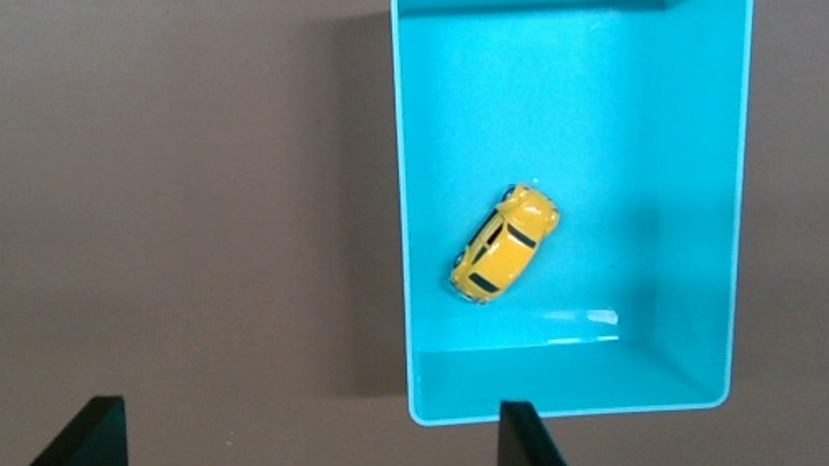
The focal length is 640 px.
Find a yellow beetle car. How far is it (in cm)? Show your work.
Pixel: (504, 246)
Endpoints: (465, 297), (542, 194)
Apparent size = √((542 − 465)² + (297 − 194)²) = 129 px
True size ≈ 10.9 cm
Distance from the camera = focal length × true size ÷ apparent size = 640 × 10.9 ÷ 129 = 54.1 cm
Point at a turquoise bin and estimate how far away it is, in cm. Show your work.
Pixel: (591, 87)
Endpoints: (402, 201), (741, 187)
Apparent size = √((741 − 402)² + (201 − 187)²) = 339 px
True size ≈ 25.6 cm
Distance from the camera = focal length × true size ÷ apparent size = 640 × 25.6 ÷ 339 = 48.3 cm
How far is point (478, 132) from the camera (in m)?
0.537
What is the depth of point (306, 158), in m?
0.536
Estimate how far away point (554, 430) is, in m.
0.589
